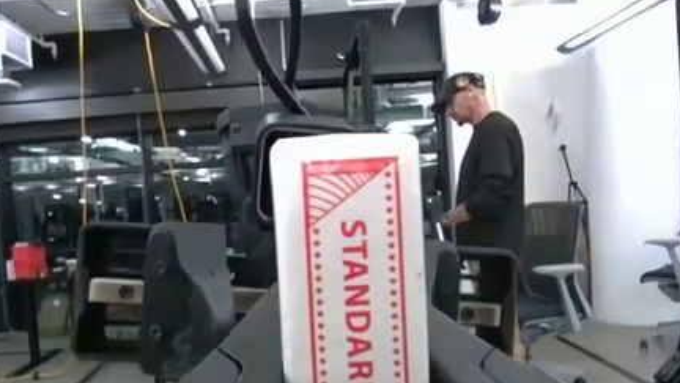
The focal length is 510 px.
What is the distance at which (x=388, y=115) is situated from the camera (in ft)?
16.557

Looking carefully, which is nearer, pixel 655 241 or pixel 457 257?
pixel 457 257

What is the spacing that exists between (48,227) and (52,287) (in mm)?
613

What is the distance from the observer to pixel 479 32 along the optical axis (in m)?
4.863

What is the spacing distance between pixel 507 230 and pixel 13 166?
4524mm

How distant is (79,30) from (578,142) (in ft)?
15.360

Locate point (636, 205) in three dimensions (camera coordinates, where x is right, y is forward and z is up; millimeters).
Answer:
(2334, 4221, -119)

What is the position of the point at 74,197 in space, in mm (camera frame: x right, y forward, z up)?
(-2533, 4656, -57)

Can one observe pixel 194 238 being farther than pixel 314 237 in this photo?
Yes

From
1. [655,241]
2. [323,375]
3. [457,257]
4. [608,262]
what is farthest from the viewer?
[608,262]

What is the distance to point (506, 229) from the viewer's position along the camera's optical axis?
8.116 feet

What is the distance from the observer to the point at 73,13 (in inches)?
171.91

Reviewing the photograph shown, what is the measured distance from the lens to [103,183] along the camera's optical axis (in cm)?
466.6

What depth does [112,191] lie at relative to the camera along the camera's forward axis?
466.6cm

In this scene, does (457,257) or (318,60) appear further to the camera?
(318,60)

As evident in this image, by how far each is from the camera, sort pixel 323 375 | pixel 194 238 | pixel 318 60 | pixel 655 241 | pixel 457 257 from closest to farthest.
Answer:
pixel 323 375
pixel 194 238
pixel 457 257
pixel 655 241
pixel 318 60

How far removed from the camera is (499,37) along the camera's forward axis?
484.0cm

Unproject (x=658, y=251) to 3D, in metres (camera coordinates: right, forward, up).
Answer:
(2.420, 4.061, -0.463)

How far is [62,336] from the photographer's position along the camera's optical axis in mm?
4462

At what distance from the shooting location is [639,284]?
420.8 cm

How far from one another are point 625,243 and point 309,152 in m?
4.813

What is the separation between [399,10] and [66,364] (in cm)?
437.6

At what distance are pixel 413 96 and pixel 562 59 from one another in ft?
4.376
